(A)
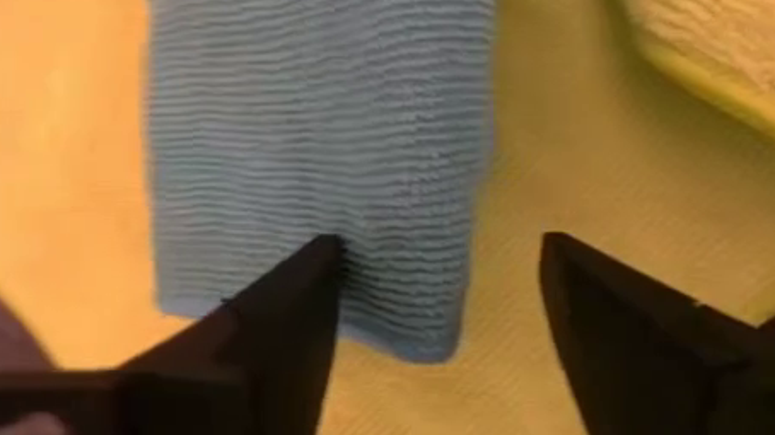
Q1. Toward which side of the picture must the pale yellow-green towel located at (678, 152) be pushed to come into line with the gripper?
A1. left

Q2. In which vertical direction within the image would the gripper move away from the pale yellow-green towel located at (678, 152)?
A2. down

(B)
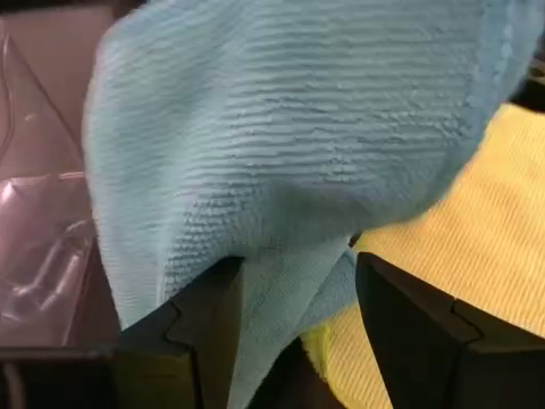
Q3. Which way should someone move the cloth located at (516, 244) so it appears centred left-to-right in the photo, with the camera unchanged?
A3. left

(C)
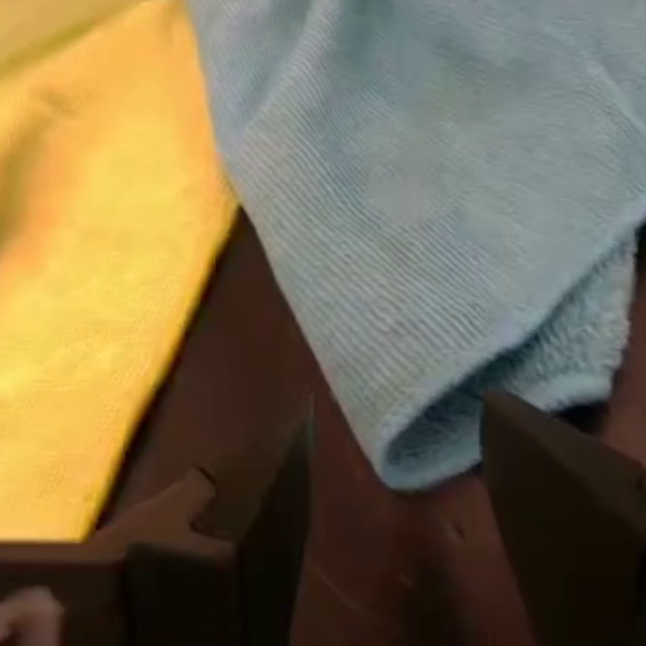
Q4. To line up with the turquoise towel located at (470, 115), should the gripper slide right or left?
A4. right

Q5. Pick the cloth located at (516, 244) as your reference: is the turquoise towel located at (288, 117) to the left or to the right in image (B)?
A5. left

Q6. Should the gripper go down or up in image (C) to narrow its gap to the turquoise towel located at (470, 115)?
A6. up

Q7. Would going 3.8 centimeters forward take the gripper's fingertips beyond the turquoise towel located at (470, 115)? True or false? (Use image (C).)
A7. false

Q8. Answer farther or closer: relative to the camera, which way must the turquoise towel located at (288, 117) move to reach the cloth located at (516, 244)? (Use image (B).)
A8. farther

